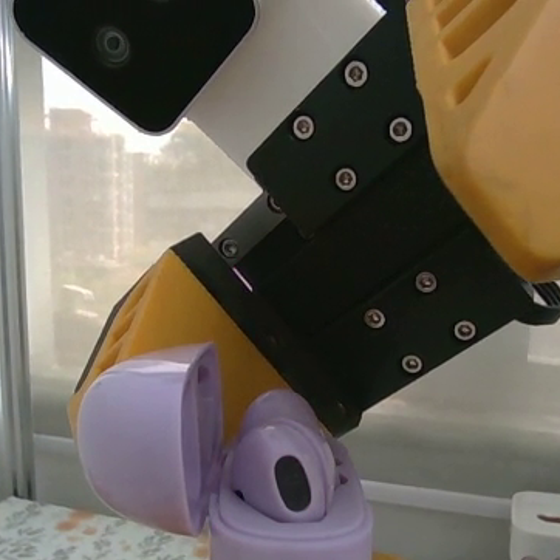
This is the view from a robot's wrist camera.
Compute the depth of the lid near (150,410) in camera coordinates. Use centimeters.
approx. 7.2 centimeters

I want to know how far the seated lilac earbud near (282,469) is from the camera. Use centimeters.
approx. 7.0 centimeters

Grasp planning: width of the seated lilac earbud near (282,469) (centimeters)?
approx. 1.3 centimeters

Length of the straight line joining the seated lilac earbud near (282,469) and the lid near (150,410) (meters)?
approx. 0.017 meters

